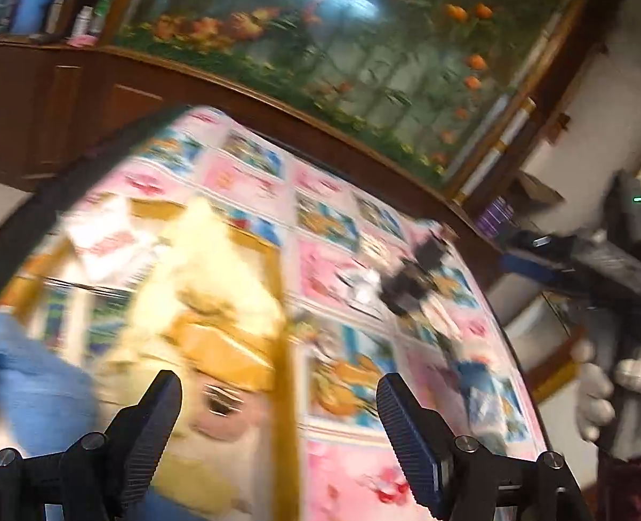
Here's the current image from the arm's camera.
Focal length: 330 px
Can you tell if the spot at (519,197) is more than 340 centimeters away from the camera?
No.
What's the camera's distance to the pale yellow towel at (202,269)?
24.4 centimeters.
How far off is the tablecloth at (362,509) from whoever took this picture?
20.5 centimeters.
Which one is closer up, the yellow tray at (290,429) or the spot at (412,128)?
The yellow tray at (290,429).
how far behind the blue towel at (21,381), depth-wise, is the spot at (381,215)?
64.1 centimeters.
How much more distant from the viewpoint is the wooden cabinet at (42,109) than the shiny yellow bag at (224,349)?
71.1 centimeters.
